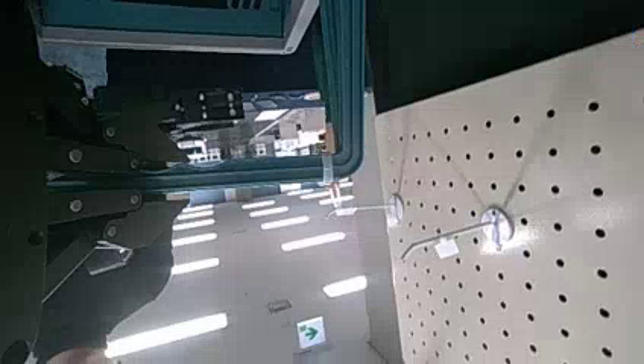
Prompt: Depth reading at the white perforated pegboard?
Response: 9.5 inches.

